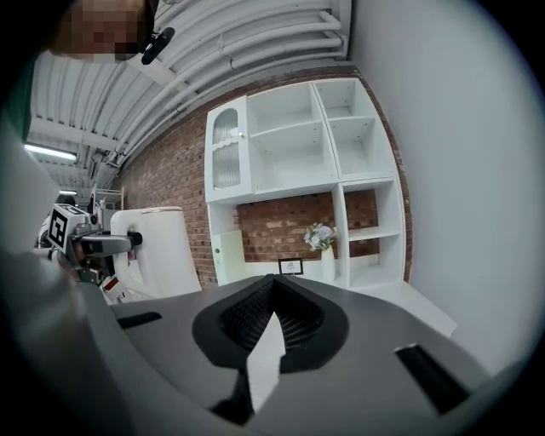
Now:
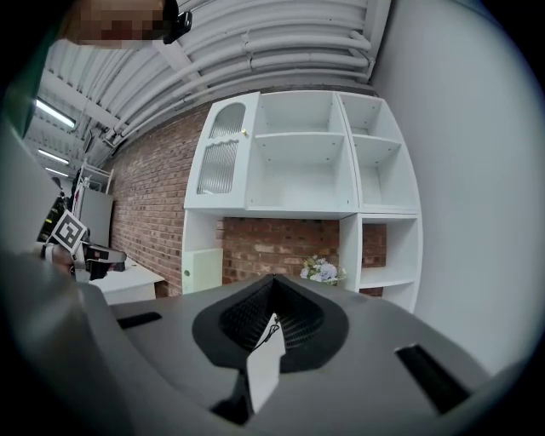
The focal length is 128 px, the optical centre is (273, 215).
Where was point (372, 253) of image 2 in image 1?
[366, 216]
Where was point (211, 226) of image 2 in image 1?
[229, 213]
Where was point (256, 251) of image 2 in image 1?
[268, 228]
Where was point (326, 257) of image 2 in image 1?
[325, 223]
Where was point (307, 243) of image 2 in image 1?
[309, 214]
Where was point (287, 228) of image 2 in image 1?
[290, 205]
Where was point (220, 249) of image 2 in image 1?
[239, 231]
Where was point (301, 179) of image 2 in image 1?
[295, 162]
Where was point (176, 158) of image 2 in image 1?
[184, 164]
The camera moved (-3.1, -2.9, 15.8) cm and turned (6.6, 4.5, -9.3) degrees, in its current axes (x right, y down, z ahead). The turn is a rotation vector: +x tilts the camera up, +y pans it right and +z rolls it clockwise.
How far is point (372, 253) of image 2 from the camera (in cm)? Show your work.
Same point in image 1: (366, 216)
Lens distortion: too large to triangulate
Depth by eye ≈ 62.8 cm
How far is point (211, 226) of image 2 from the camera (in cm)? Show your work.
Same point in image 1: (229, 213)
Lens distortion: small
With the camera's turn undone = (229, 213) rotated by (-6.6, -4.5, 9.3) degrees = (217, 220)
Shift in x = 217 − 211 = 6 px, too small to triangulate
Depth by eye ≈ 69.5 cm
